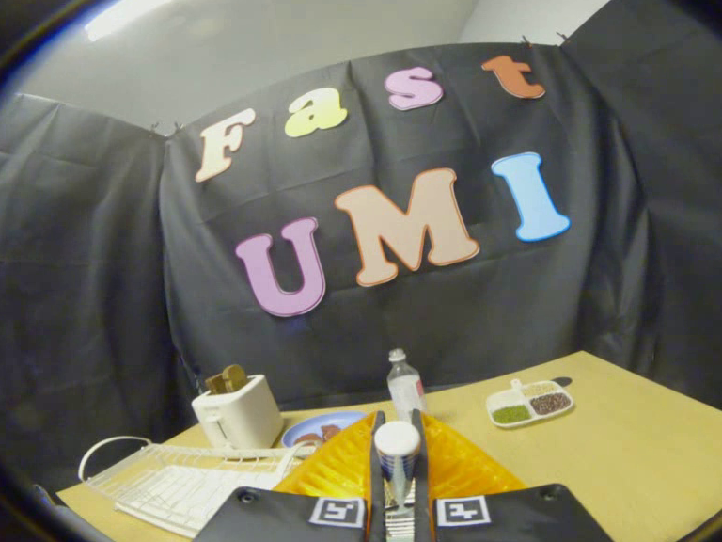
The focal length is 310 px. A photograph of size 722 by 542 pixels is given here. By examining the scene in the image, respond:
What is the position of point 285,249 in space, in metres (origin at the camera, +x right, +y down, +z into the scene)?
(-0.231, -0.075, 0.916)

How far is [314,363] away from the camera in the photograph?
89.1cm

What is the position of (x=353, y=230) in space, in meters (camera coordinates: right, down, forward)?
(-0.022, -0.133, 0.869)

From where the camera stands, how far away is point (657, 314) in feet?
1.967

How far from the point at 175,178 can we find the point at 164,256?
357 millimetres

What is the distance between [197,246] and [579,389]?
1.202 meters

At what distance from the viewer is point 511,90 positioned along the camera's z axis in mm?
787

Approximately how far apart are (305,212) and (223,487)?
0.831m

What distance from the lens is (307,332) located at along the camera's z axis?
89.5 centimetres

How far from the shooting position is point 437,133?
83.8 centimetres

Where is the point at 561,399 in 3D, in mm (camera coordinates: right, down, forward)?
(348, 257, 412)

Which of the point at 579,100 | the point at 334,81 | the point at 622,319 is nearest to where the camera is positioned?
the point at 622,319

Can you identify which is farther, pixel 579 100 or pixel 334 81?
pixel 334 81

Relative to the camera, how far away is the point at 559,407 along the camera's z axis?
38.8 cm

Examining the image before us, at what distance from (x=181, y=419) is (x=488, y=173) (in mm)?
1349

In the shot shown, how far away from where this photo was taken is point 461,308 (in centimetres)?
79.0

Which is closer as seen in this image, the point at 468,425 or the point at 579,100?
the point at 468,425

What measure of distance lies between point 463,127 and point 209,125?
39.59 inches

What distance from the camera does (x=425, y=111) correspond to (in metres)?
0.853

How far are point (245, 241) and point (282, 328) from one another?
340mm

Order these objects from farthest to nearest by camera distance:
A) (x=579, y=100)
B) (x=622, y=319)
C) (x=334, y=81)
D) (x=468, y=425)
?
(x=334, y=81) > (x=579, y=100) > (x=622, y=319) > (x=468, y=425)

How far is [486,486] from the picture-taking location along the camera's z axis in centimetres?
6.8
